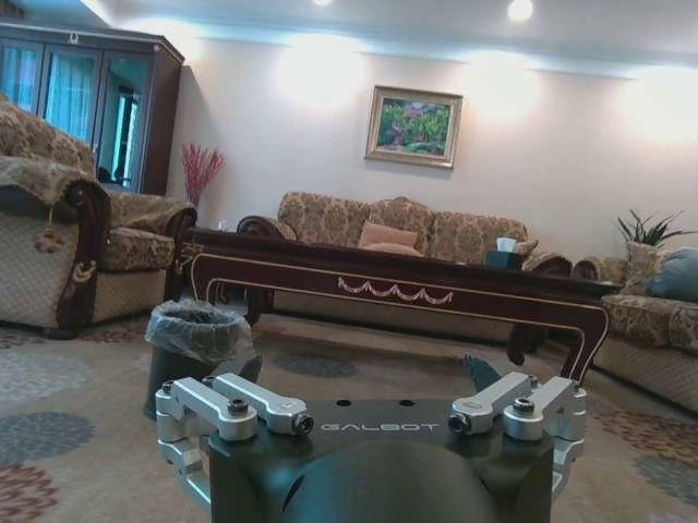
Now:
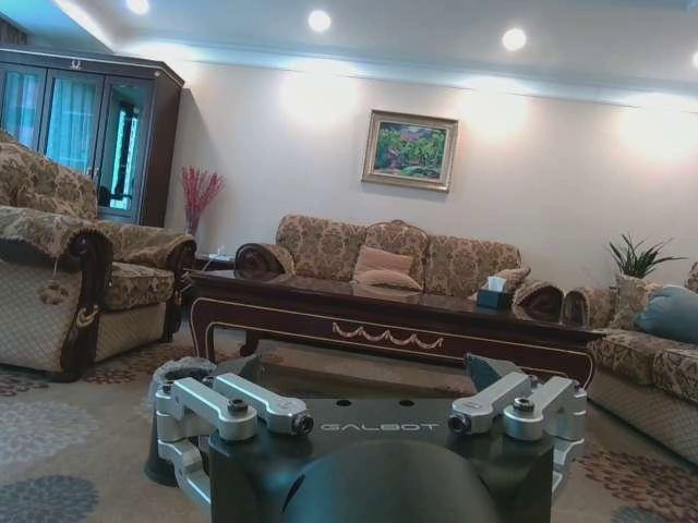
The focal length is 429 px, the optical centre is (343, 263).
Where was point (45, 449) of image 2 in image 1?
[39, 391]
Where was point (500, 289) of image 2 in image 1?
[510, 249]
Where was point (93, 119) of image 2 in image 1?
[92, 95]
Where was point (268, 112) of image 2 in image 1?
[270, 89]
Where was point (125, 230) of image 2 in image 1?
[125, 198]
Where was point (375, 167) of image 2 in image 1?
[378, 144]
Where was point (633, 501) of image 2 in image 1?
[654, 451]
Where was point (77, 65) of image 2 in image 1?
[76, 40]
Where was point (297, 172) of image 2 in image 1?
[299, 150]
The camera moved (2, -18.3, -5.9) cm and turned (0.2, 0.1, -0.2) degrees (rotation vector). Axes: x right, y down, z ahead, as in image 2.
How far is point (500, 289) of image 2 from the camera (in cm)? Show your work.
Same point in image 1: (510, 249)
Lens distortion: small
With the camera's turn undone = (510, 249) rotated by (-0.2, -0.1, 0.2) degrees = (509, 251)
Shift in y = 251 - 289 = -38 px
Pixels from centre = 251 - 263 = -12 px
Depth = (focal length * move down - pixels from centre * move ahead) / shift = (429 * (-18.3) - (-12) * (-5.9)) / (-38) = (-7850.7 - 70.8) / (-38) = -7921.5 / (-38) = 208.5 cm
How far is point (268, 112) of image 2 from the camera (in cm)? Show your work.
Same point in image 1: (270, 89)
Lens distortion: small
With the camera's turn undone = (270, 89) rotated by (-0.2, -0.1, 0.2) degrees = (270, 90)
Shift in y = 90 - 112 = -22 px
Pixels from centre = 90 - 263 = -173 px
Depth = (focal length * move down - pixels from centre * move ahead) / shift = (429 * (-18.3) - (-173) * (-5.9)) / (-22) = (-7850.7 - 1020.7) / (-22) = -8871.4 / (-22) = 403.2 cm
